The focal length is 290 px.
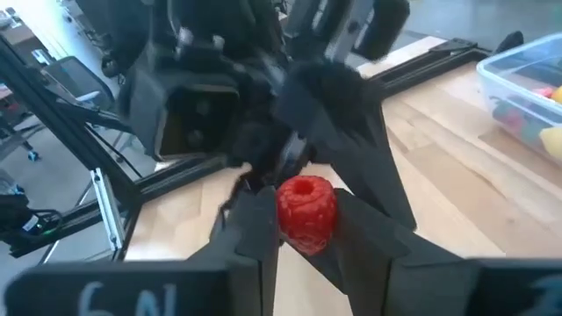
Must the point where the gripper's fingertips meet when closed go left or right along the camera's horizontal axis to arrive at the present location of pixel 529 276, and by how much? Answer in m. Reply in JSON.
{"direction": "right", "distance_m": 0.020}

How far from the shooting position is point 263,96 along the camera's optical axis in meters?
0.157

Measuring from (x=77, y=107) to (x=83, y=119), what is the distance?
21 mm

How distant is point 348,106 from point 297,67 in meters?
0.030

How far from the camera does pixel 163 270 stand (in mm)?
33

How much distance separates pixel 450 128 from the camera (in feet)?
1.356

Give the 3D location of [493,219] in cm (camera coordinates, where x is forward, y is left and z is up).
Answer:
(28.9, -21.7, -6.3)

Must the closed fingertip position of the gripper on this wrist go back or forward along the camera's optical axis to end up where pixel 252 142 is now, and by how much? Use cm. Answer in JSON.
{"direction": "forward", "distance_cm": 5.4}

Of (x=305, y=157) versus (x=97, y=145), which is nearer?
(x=305, y=157)

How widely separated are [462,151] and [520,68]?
0.130 meters

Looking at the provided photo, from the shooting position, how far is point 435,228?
305 millimetres

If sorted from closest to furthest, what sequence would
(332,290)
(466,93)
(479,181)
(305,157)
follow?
1. (305,157)
2. (332,290)
3. (479,181)
4. (466,93)

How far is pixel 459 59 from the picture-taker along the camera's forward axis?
0.525m

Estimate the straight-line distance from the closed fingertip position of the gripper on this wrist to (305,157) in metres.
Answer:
0.054

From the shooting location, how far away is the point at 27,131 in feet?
11.504

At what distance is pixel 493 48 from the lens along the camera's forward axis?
0.490 m

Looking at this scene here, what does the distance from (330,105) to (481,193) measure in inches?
11.03

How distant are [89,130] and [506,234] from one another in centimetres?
59.1

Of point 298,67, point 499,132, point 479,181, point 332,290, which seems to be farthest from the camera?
point 499,132

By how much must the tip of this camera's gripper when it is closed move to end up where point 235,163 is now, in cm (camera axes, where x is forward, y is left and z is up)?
(6.3, 3.8, 1.5)

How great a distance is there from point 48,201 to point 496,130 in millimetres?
3183

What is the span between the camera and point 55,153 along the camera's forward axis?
353.2 cm

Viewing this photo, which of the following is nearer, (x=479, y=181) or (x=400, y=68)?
(x=479, y=181)

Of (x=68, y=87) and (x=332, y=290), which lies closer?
(x=332, y=290)

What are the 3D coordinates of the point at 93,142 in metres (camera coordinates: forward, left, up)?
(0.484, 0.323, 0.026)

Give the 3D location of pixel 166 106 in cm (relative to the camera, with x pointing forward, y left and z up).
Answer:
(12.7, 5.1, 2.3)

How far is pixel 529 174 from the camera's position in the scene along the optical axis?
0.312 meters
